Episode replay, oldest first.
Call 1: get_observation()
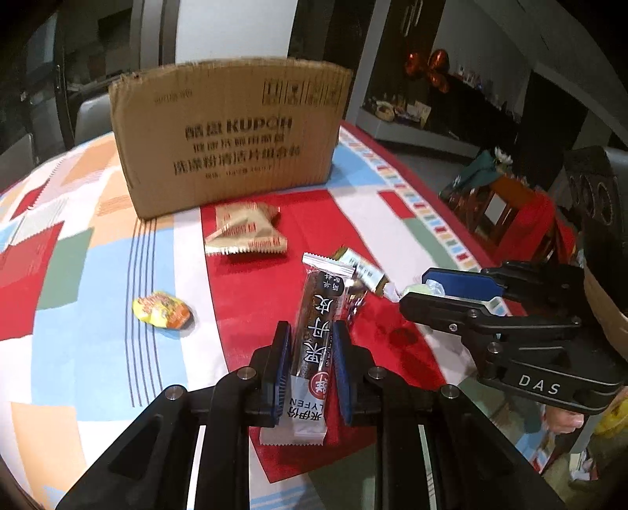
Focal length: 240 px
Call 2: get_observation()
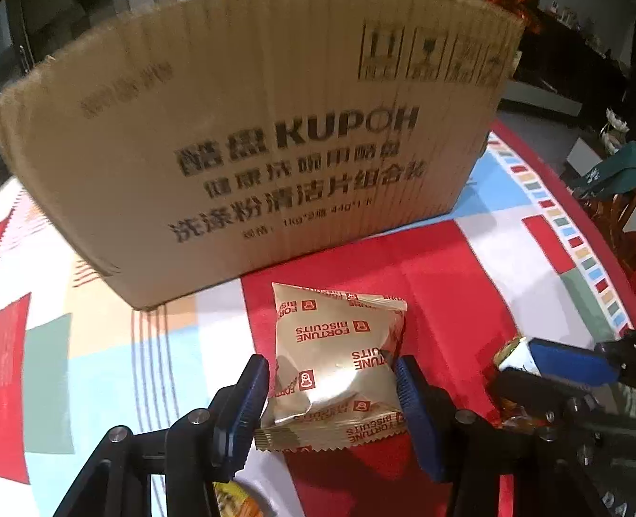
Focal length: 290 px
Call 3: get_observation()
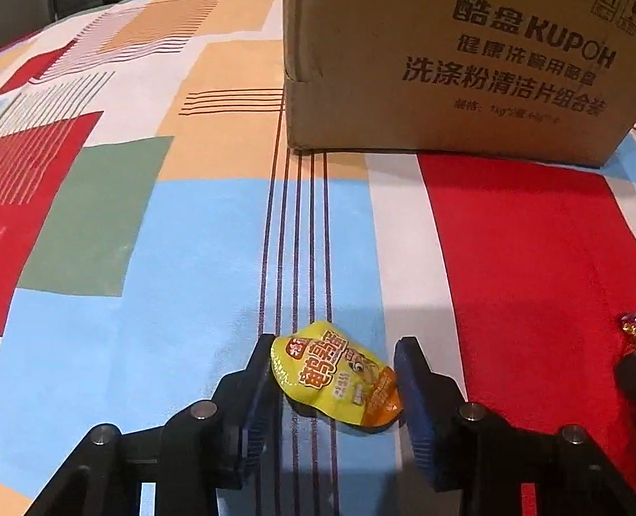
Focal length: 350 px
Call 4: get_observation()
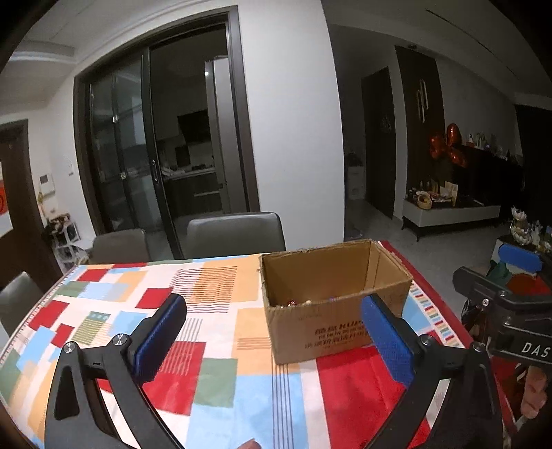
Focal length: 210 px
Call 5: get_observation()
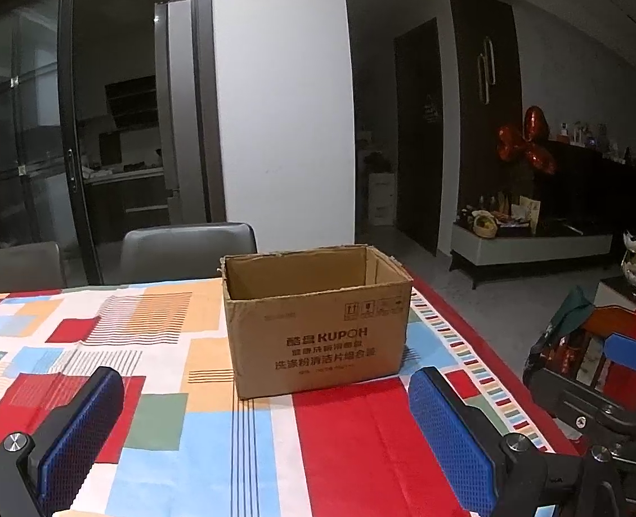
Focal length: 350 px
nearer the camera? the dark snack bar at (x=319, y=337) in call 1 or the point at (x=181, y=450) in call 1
the point at (x=181, y=450) in call 1
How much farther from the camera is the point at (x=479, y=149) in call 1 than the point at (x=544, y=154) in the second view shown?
912 millimeters
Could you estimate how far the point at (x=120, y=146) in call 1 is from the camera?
141 millimeters
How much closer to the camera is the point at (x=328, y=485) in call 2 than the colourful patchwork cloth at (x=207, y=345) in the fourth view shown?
270 millimeters
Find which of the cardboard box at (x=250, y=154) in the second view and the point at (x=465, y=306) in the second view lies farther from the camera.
the point at (x=465, y=306) in the second view
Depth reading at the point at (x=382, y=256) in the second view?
183 millimeters
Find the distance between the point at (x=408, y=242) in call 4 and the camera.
2012 millimeters
